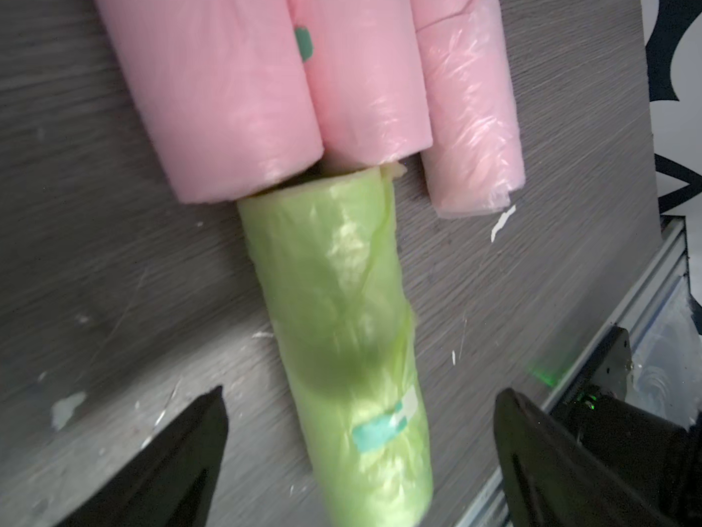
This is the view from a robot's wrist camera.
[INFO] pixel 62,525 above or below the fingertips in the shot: below
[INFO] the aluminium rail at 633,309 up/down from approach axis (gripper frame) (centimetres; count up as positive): -15.4
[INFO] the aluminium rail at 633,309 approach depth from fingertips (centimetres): 22.4
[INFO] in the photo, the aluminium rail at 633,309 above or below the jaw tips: above
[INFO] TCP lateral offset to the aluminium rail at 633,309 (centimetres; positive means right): 30.6
